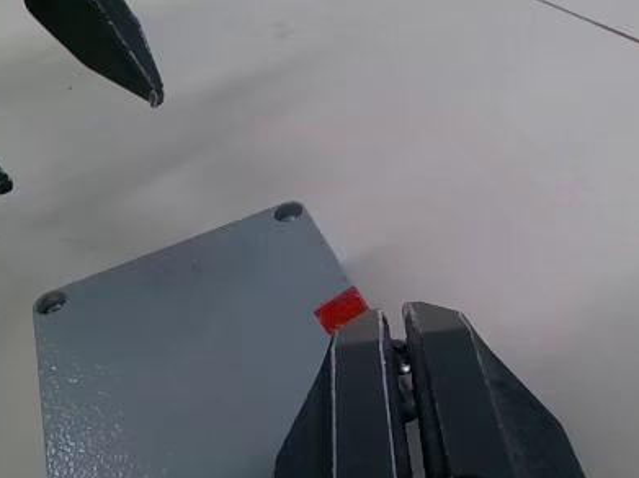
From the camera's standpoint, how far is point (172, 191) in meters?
0.258

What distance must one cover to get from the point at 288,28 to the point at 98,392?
0.286m

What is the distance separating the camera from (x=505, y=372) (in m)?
0.076

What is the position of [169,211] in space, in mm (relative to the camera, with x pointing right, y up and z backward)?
(-57, 10, -249)

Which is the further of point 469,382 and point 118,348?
point 118,348

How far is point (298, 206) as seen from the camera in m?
0.157

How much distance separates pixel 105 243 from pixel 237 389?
0.459ft

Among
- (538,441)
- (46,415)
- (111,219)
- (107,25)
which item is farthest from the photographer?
(111,219)

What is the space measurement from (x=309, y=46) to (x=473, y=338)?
0.292 metres

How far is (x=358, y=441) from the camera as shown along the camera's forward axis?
0.067 m

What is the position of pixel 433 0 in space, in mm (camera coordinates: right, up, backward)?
(66, 136, -376)

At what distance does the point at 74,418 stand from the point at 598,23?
323 mm

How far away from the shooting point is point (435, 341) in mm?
81

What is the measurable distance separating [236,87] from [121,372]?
218mm

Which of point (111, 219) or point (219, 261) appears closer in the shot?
point (219, 261)

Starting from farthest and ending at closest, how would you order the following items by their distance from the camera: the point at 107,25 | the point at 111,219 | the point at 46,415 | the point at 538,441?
the point at 111,219 > the point at 107,25 > the point at 46,415 > the point at 538,441

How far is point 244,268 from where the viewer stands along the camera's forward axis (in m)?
0.142

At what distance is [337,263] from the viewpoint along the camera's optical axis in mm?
144

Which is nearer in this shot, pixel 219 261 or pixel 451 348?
pixel 451 348

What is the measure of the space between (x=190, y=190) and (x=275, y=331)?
0.142 meters

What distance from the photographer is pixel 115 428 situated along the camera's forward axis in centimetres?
11.3

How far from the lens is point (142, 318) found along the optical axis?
0.435 ft

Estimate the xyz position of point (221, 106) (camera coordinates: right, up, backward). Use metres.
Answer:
(-0.045, 0.060, -0.304)
